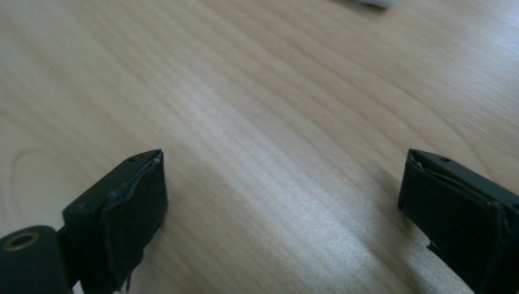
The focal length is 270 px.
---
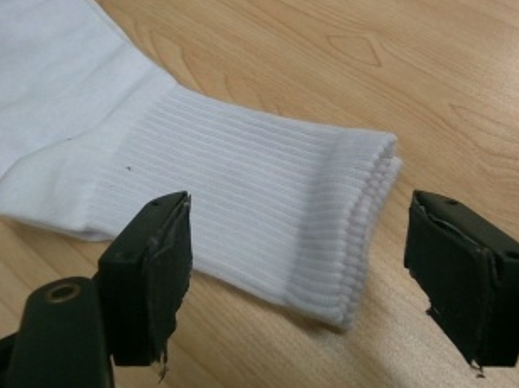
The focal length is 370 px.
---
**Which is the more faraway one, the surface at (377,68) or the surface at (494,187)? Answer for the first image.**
surface at (377,68)

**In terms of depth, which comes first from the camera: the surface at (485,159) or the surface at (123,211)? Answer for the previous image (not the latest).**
surface at (123,211)

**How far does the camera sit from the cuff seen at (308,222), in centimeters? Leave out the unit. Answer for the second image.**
12.9

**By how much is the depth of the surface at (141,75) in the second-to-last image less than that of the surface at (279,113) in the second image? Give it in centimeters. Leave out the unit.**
4.1

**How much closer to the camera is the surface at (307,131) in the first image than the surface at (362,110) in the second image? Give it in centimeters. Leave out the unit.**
5.3

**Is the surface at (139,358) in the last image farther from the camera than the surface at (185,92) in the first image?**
no

